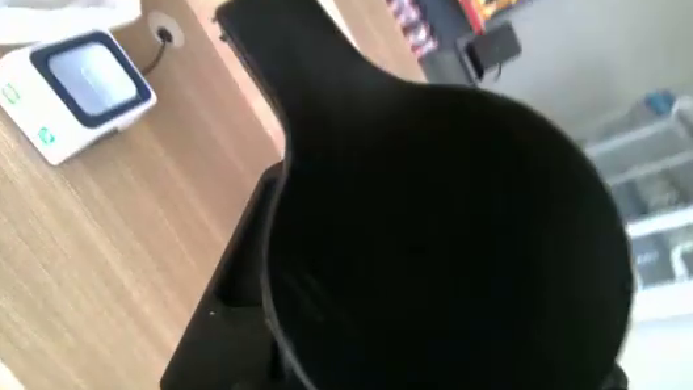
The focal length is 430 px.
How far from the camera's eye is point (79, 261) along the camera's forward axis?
1.302 feet

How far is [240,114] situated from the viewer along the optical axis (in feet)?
2.257

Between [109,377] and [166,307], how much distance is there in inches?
3.58

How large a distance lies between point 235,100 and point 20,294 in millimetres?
428

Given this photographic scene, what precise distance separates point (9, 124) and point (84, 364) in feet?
0.778

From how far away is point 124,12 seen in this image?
1.492ft

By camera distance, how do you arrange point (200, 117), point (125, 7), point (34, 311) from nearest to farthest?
1. point (34, 311)
2. point (125, 7)
3. point (200, 117)

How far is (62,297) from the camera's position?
1.230ft

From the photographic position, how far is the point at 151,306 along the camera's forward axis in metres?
0.446

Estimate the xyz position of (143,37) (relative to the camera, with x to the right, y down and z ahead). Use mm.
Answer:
(-274, -213, 555)

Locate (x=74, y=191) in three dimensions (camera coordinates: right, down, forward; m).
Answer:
(-0.277, -0.004, 0.415)

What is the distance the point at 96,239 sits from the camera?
41.9 cm

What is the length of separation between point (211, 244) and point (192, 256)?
0.125ft

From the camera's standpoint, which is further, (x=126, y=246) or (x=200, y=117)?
(x=200, y=117)

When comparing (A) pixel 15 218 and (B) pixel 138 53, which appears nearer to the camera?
(A) pixel 15 218

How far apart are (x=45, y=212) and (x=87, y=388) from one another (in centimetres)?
16.8

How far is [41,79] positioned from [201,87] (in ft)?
0.933

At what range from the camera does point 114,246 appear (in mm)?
432

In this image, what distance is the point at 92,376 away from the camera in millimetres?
375

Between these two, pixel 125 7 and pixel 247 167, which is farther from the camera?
pixel 247 167

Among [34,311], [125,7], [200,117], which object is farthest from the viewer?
[200,117]

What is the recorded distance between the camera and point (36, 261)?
0.365m

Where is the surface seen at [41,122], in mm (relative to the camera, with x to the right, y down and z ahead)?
(-280, -66, 371)
